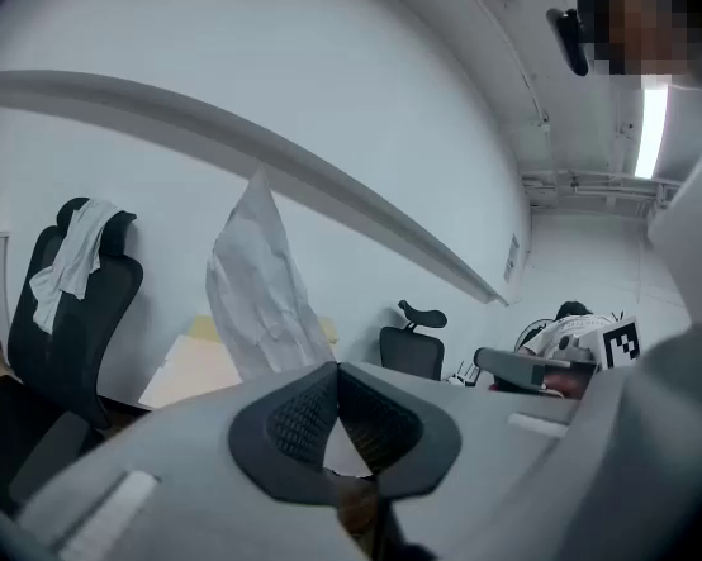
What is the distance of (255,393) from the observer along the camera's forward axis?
0.07 metres

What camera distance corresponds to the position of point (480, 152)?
129.2cm

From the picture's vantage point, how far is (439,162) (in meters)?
1.01

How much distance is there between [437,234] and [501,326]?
8.414ft

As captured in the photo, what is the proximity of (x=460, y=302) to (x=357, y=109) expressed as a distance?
1838mm

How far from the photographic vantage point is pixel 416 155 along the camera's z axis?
35.34 inches

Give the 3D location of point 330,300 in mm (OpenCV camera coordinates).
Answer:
(-110, 108, 1003)

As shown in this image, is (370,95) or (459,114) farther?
(459,114)

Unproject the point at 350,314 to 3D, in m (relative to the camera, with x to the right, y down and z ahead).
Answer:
(-0.003, 0.197, 1.094)

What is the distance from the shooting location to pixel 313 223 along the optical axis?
33.90 inches

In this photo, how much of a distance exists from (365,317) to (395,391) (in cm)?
109.9

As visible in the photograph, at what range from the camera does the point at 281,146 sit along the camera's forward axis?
24.45 inches

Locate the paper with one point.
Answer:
(264, 295)

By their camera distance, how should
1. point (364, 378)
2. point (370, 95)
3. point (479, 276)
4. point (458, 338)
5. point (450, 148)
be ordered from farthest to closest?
point (458, 338) → point (479, 276) → point (450, 148) → point (370, 95) → point (364, 378)

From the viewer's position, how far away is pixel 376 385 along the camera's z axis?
0.08 metres

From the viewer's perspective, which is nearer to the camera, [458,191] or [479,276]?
[458,191]

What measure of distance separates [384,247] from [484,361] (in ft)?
3.19

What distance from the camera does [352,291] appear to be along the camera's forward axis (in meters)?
1.07
